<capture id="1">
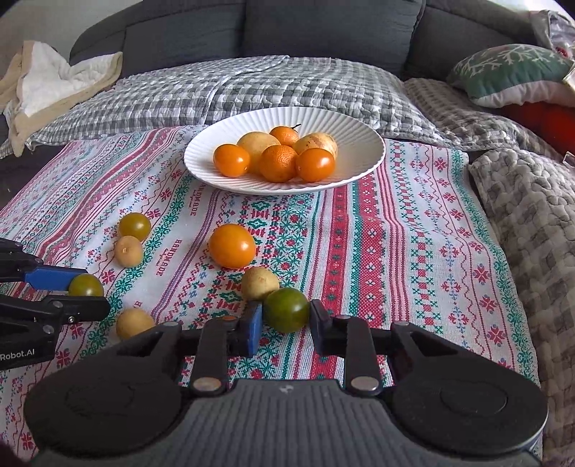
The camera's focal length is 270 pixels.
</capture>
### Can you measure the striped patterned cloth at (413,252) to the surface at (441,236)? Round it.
That's roughly 0.03 m.

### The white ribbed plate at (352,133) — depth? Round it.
That's 0.30 m.

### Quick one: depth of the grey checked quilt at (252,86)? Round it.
Roughly 0.39 m from the viewpoint.

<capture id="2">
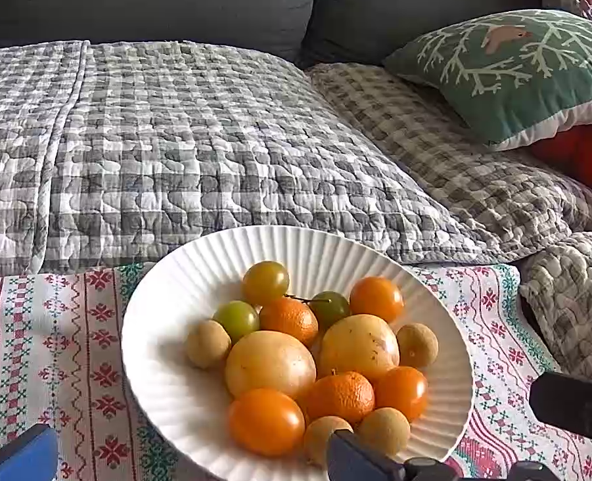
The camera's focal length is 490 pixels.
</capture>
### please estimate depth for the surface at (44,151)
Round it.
It's roughly 0.35 m from the lens.

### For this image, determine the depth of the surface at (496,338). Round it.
Approximately 0.38 m.

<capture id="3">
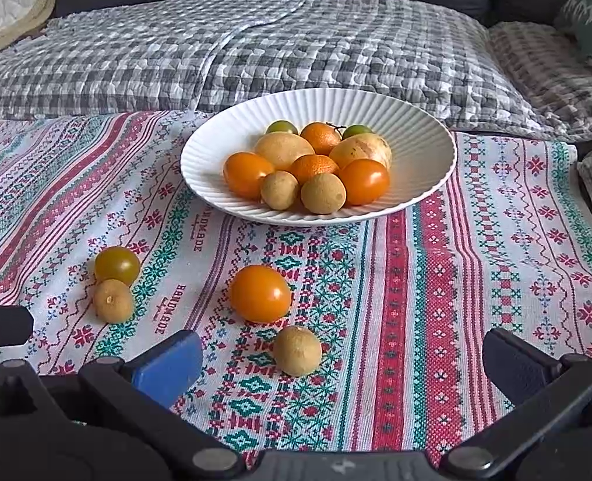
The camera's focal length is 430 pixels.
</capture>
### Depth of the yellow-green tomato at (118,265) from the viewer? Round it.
About 0.27 m from the camera.

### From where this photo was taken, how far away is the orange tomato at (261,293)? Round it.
Maybe 0.24 m.

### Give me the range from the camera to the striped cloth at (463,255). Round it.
About 0.26 m.

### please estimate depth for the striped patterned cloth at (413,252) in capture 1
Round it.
Close to 0.19 m.

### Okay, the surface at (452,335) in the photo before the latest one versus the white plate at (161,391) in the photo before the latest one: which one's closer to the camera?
That would be the white plate at (161,391) in the photo before the latest one.

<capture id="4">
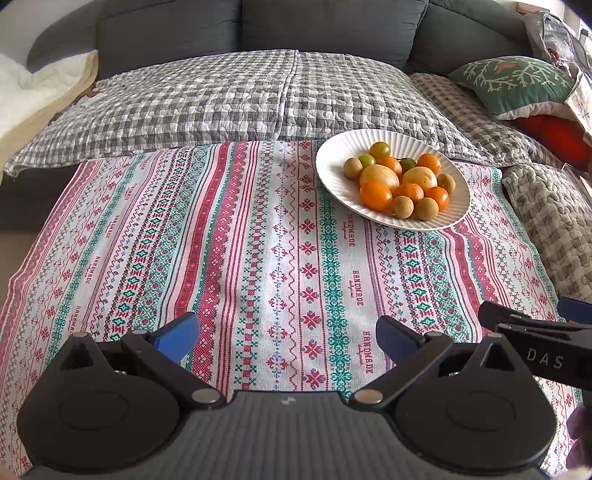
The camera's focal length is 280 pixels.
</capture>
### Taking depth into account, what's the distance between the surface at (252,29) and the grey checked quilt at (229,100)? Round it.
Just about 0.53 m.

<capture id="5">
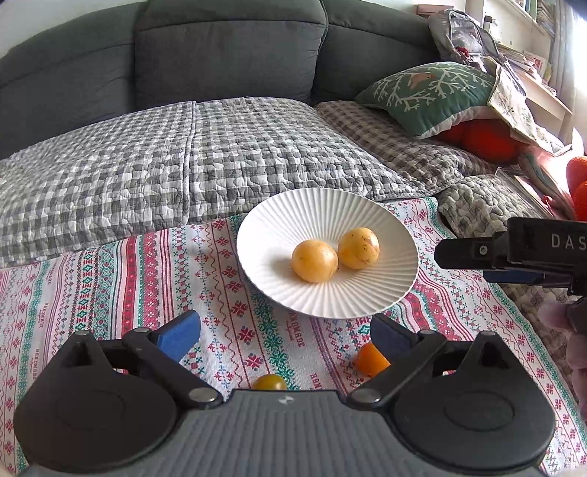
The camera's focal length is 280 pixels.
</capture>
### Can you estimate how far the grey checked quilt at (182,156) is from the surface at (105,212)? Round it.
Roughly 0.15 m in a straight line.

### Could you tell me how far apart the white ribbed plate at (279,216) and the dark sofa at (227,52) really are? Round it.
Approximately 0.61 m.

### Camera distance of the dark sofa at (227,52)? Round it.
It's 0.66 m away.

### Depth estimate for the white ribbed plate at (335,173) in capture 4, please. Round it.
Around 0.34 m.

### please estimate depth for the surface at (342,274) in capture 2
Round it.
Estimated at 0.36 m.

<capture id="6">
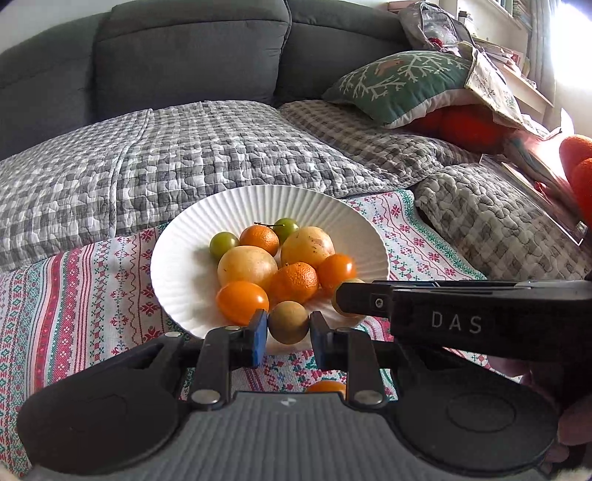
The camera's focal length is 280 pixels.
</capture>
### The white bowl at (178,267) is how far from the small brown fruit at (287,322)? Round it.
About 0.14 m.

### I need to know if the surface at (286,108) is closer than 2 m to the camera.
yes

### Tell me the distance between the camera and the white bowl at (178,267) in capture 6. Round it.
0.23 m.

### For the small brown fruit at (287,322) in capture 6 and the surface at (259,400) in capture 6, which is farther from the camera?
Farther: the small brown fruit at (287,322) in capture 6

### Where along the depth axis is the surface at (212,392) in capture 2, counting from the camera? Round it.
About 0.26 m from the camera.

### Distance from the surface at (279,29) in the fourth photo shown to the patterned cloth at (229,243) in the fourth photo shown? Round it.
0.78 m or so.

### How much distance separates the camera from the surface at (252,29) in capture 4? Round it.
The camera is 0.67 m from the surface at (252,29) in capture 4.

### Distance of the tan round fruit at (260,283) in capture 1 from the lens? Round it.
Maybe 0.17 m.

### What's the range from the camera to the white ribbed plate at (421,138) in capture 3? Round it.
About 0.34 m from the camera.

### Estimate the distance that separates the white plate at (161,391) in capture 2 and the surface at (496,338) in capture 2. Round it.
Approximately 0.27 m.

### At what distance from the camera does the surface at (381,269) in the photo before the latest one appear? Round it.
Roughly 0.31 m.

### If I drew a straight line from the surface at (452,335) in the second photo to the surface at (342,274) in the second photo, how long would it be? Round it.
I get 0.09 m.

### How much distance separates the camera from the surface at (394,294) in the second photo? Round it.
Roughly 0.31 m from the viewpoint.

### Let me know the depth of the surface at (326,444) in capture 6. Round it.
The camera is 0.05 m from the surface at (326,444) in capture 6.

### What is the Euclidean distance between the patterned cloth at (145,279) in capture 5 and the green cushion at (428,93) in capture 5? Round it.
0.63 m

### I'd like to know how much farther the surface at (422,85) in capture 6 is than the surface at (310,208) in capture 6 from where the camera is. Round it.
0.10 m more distance.

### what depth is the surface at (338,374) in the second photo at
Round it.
I'd say 0.25 m.

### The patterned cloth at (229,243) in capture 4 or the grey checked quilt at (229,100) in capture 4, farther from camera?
The grey checked quilt is farther.

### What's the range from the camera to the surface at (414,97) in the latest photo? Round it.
The camera is 0.41 m from the surface at (414,97) in the latest photo.

